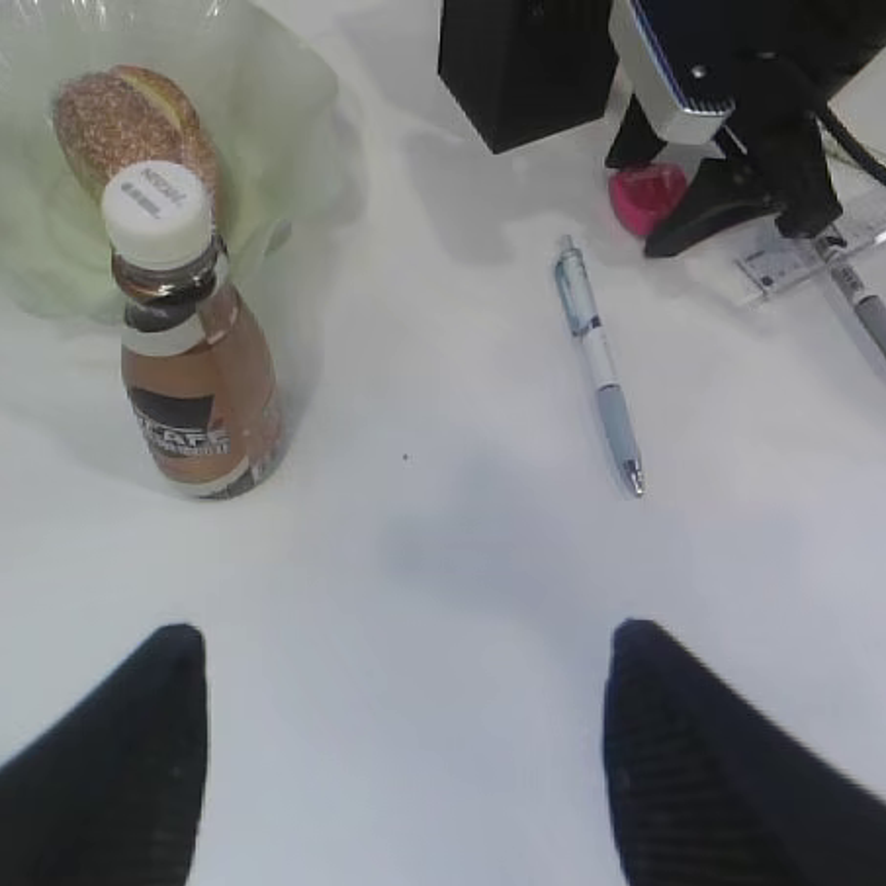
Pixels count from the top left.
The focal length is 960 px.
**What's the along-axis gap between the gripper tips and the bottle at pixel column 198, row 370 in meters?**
around 0.226 m

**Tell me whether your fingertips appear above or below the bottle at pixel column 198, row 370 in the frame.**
below

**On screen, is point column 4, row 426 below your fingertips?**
no

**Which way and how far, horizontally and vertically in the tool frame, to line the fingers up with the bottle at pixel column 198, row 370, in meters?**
0.071 m to the left, 0.028 m down

